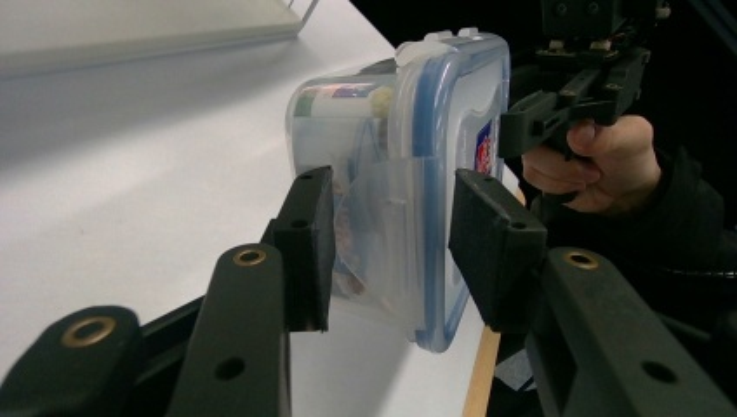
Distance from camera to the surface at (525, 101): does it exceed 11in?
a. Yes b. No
b.
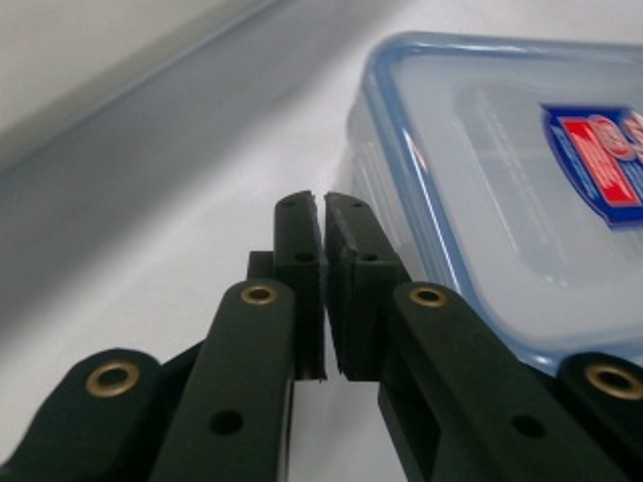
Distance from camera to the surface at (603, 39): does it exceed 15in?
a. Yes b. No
b.
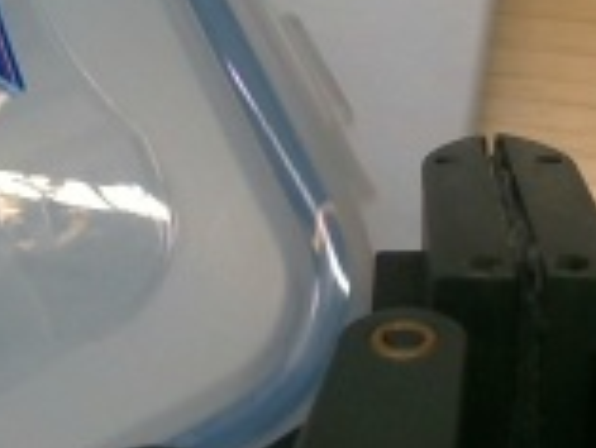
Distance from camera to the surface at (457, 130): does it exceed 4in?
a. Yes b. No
a.
